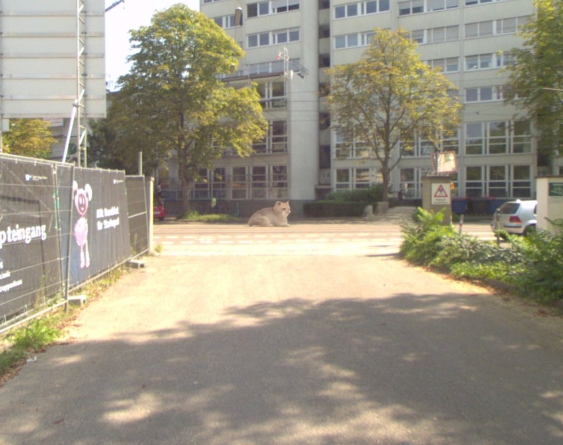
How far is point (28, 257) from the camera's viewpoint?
5708mm

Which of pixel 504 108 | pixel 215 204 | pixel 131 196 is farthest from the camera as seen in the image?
pixel 504 108

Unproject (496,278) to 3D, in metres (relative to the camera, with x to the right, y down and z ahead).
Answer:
(3.37, 0.87, 8.03)

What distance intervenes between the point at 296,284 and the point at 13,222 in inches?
204

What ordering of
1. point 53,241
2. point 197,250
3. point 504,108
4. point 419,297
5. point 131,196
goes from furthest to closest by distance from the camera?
point 504,108
point 197,250
point 131,196
point 419,297
point 53,241

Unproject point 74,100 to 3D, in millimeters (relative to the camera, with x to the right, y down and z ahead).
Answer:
(-4927, -2902, 11066)

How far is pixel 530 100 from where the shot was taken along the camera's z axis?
3504 centimetres

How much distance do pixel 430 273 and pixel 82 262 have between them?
21.2ft

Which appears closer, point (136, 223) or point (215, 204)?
point (136, 223)

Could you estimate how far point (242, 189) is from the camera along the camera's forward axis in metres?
40.8

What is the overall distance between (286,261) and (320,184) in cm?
3502

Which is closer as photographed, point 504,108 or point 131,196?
point 131,196

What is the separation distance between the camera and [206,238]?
773 inches

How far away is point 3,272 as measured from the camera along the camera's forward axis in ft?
16.8

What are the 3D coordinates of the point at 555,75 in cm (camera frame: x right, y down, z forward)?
(1779, -967, 3302)

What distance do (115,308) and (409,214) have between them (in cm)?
2712

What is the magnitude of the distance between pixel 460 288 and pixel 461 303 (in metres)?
1.04

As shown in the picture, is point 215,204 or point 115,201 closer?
point 115,201

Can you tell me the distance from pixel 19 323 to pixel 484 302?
6333mm

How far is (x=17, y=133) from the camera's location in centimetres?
3044

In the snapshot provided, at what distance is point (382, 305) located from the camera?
7426mm

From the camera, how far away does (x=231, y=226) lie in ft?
88.1

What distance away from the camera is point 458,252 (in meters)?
9.91
